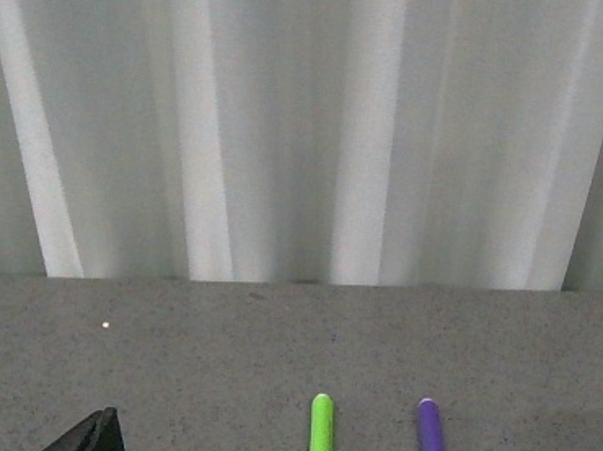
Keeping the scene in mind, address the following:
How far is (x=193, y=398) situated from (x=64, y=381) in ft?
0.351

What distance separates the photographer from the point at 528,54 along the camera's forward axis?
0.585 metres

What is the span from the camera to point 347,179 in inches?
24.27

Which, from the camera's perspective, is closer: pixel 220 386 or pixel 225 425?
pixel 225 425

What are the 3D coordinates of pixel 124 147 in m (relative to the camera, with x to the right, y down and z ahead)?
(-0.170, -0.074, 0.643)

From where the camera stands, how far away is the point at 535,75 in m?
0.585

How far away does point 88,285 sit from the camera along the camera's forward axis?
0.651 meters

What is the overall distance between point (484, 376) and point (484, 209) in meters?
0.200

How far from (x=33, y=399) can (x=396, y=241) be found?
35.7 cm

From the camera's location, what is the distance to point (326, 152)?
0.637 metres

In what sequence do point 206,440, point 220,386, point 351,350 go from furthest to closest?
1. point 351,350
2. point 220,386
3. point 206,440

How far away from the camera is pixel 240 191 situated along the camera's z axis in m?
0.615

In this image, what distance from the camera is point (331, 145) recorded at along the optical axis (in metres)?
0.629

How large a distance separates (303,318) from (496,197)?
0.748 ft

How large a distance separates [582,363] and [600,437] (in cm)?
9.5

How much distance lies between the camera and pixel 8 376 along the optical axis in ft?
1.709

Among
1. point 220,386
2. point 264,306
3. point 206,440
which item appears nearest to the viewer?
point 206,440

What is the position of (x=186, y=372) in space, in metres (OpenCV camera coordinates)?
(-0.095, 0.121, 0.529)

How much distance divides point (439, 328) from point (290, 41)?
28.9 centimetres

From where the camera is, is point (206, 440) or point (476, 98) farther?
point (476, 98)

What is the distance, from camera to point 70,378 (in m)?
0.519

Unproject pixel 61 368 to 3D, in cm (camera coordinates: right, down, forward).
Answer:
(-19.8, 11.8, 53.0)
